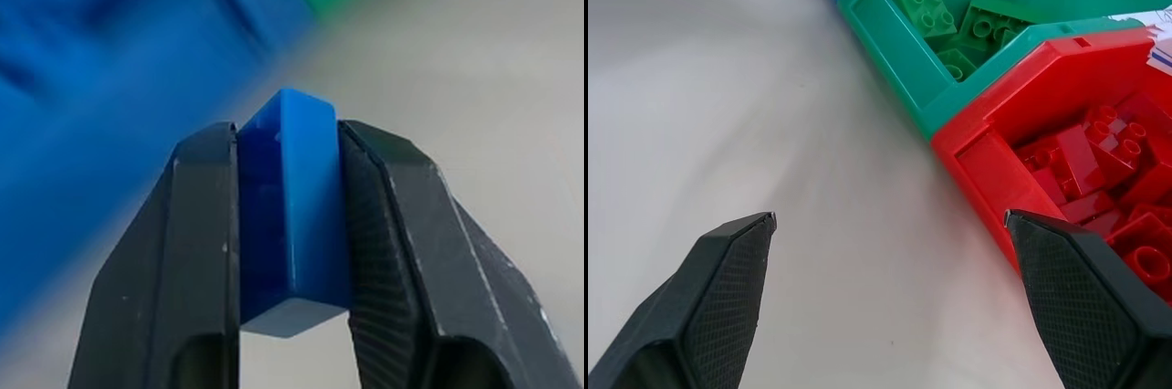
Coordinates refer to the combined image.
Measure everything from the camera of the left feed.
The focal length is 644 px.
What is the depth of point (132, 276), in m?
0.065
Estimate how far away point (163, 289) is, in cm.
6.3
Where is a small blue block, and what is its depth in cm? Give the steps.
Pixel: (287, 208)
Endpoints: (291, 89), (295, 334)
Apparent size = √((295 - 291)² + (334 - 89)²) = 245 px
True size ≈ 3.3 cm
Distance = focal length × true size / apparent size = 644 × 3.3 / 245 = 8.7 cm
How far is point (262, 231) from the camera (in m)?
0.081
